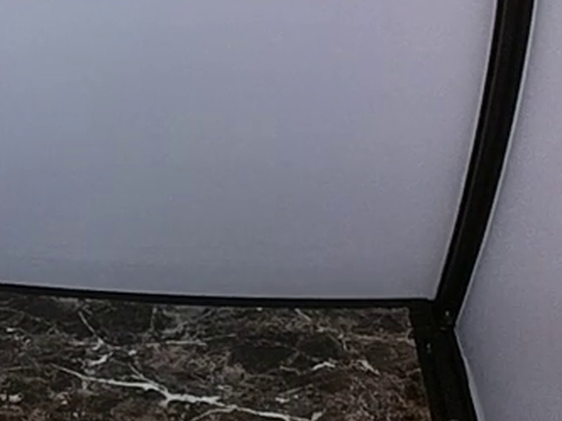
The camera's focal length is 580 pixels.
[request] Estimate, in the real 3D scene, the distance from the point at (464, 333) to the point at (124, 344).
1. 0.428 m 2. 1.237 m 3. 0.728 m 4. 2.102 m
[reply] 1
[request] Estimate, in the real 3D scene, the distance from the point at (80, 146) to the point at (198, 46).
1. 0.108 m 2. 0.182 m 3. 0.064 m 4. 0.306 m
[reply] 2
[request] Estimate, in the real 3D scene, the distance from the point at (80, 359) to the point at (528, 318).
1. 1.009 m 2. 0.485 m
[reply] 2
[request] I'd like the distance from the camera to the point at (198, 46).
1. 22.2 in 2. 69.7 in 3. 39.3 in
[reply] 1
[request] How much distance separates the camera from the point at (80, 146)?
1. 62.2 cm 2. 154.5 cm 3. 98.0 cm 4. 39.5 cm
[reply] 1
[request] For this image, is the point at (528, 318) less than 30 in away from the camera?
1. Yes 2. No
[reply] 1
